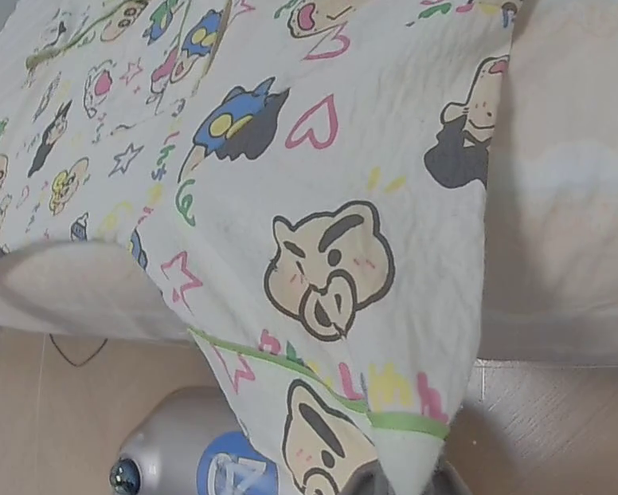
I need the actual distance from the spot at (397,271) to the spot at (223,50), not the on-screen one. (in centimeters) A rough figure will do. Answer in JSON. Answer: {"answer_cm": 18}
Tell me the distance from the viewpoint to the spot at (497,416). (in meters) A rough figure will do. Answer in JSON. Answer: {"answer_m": 0.44}
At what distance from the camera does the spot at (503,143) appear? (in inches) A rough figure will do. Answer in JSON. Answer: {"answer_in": 5}
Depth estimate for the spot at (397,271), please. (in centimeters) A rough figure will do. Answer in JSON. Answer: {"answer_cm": 9}
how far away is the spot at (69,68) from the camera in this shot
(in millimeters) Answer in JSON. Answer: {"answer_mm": 355}
